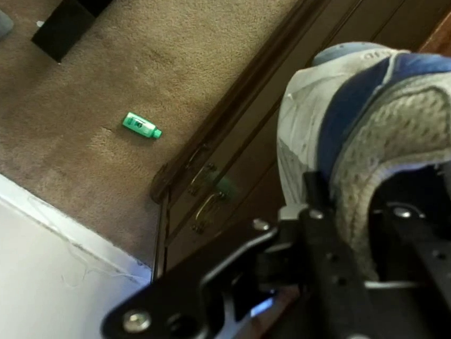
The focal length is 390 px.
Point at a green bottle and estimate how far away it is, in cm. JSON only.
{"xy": [141, 126], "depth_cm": 103.4}
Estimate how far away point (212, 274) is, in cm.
9.8
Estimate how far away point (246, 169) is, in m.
0.592
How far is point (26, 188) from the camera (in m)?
1.021
